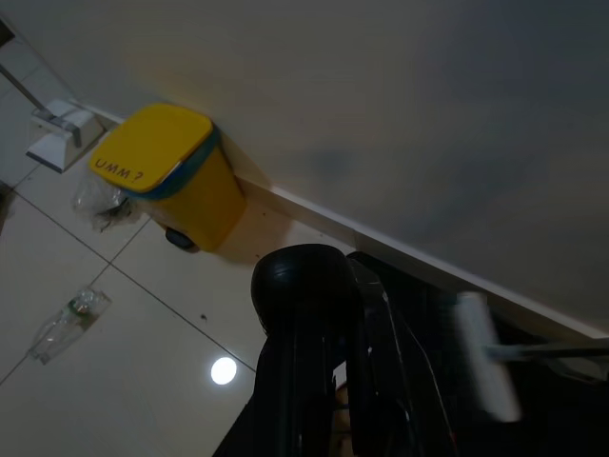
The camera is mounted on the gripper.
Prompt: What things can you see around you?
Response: I can see a yellow bin, a clear plastic bottle, a clear plastic bag, a white tool head on a pole, a wall and a tiled floor.

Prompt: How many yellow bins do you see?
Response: One

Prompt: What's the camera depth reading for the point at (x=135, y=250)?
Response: Close to 953 mm.

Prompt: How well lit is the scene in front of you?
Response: It is rather dim, with dark shadows in the lower right.

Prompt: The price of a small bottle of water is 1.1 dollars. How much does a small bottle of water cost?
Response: 1.1 dollars

